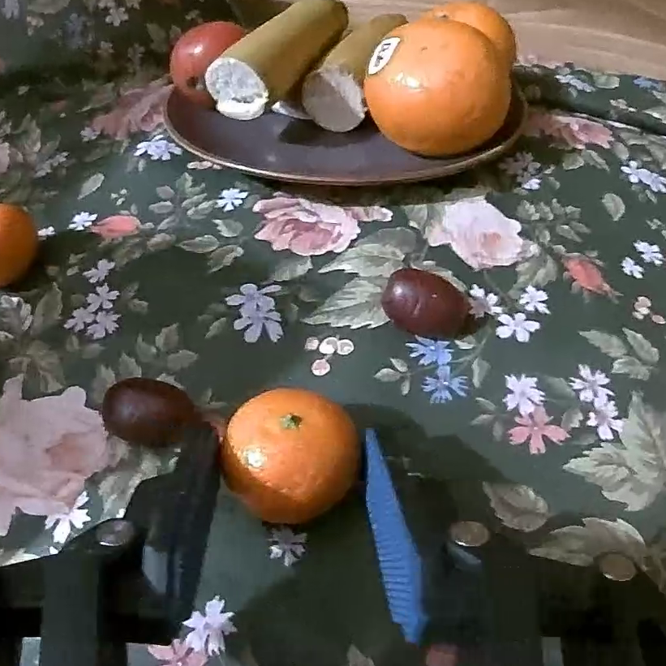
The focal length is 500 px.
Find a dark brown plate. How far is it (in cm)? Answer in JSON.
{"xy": [271, 148], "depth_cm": 22.8}
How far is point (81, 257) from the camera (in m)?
0.200
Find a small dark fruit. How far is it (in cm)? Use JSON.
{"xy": [420, 302], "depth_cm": 14.7}
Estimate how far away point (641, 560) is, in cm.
9.0
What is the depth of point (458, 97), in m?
0.178
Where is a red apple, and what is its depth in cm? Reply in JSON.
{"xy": [204, 41], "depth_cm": 22.8}
